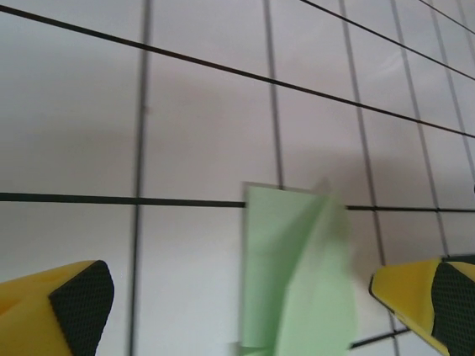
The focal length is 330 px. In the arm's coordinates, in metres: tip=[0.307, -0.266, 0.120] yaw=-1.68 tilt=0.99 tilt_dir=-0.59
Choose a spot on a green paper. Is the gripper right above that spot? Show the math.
Green paper: at (299, 311)
Where the gripper would land: (154, 280)
Gap right in the picture ~ 0.099 m
Gap up in the picture ~ -0.018 m
Picture right, in the arm's axes = (cos(yaw), sin(yaw)) = (cos(-1.68), sin(-1.68)) = (-0.109, -0.994)
Picture up, in the arm's axes = (-sin(yaw), cos(yaw)) = (0.994, -0.109)
Move = gap right * picture right + gap up * picture up = 0.099 * (-0.109, -0.994) + (-0.018) * (0.994, -0.109) = (-0.029, -0.096) m
New position = tip + move = (0.307, -0.266) + (-0.029, -0.096) = (0.278, -0.362) m
Length of the move = sqrt((-0.029)**2 + (-0.096)**2) = 0.100 m
Lined up (within 0.02 m)? 0.100 >= 0.02, so no
